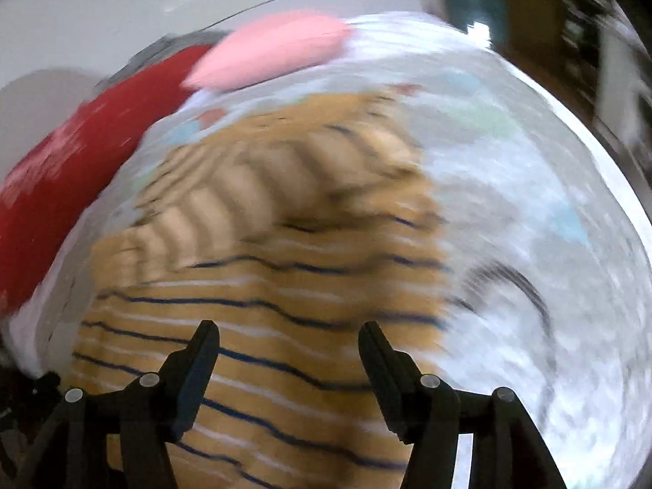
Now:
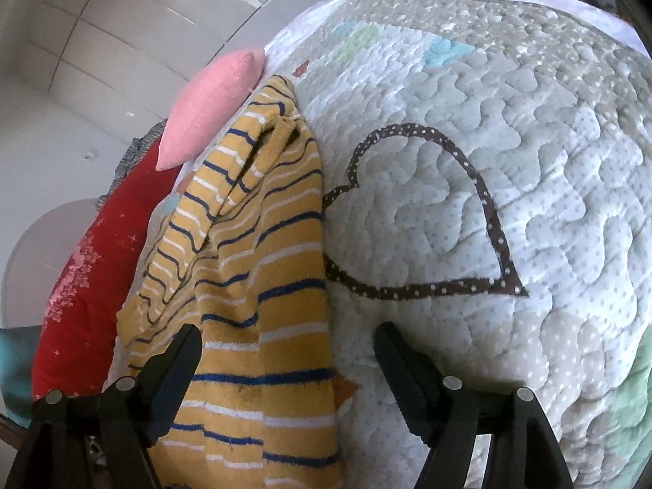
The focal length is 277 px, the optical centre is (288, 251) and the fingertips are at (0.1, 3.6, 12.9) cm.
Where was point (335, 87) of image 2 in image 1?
[464, 159]
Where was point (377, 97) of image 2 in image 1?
[511, 223]
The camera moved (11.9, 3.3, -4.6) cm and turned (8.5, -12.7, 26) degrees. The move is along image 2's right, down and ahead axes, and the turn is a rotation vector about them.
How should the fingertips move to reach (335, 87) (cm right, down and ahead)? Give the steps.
Match in image 1: (464, 159)
Lens distortion: too large to triangulate
Depth: about 24.9 cm
Right of the camera: about 4.9 cm
Down from the camera: about -17.1 cm
Offset = (right, down, depth) - fingertips = (4.9, -17.1, 24.9) - (0.1, 3.6, 12.9) = (4.8, -20.7, 12.0) cm
Between the fingers? no
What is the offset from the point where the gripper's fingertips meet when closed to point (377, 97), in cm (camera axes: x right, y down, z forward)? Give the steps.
Match in image 1: (511, 223)
Lens distortion: too large to triangulate
Depth: about 18.0 cm
Right of the camera: about 6.8 cm
Down from the camera: about -11.8 cm
Offset = (right, down, depth) - fingertips = (6.8, -11.8, 18.0) - (0.1, 3.6, 12.9) = (6.7, -15.4, 5.1) cm
Between the fingers? no
